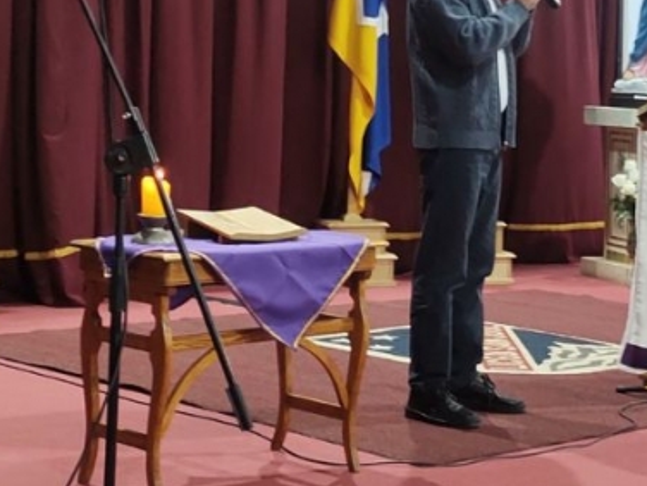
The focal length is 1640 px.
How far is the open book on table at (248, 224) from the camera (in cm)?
354.5
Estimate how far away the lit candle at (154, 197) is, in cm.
348.4
